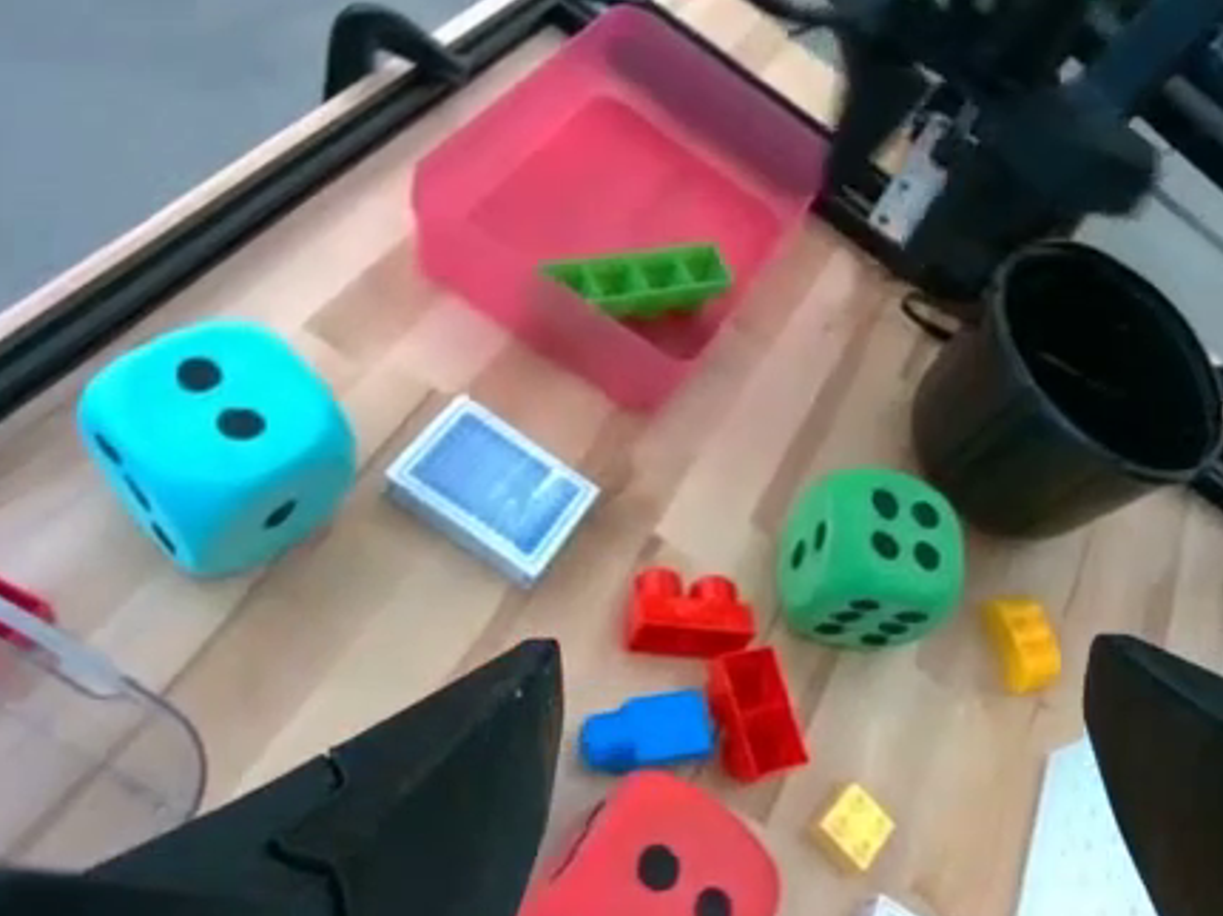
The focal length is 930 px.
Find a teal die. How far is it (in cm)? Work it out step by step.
Position in the image: (220, 442)
Endpoints: (150, 341), (294, 542)
Apparent size = sqrt((294 - 150)^2 + (542 - 341)^2) = 247 px
Actual size: about 10.3 cm
Depth = focal length * actual size / apparent size = 930 * 10.3 / 247 = 38.8 cm
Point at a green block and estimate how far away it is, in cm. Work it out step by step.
Position in the image: (871, 536)
Endpoints: (777, 557), (962, 557)
Apparent size = 962 - 777 = 185 px
Actual size: about 10.5 cm
Depth = focal length * actual size / apparent size = 930 * 10.5 / 185 = 52.8 cm
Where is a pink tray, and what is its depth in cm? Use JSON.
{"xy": [632, 157], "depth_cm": 66.0}
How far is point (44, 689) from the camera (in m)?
0.372
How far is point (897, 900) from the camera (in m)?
0.484
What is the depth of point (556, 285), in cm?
49.5
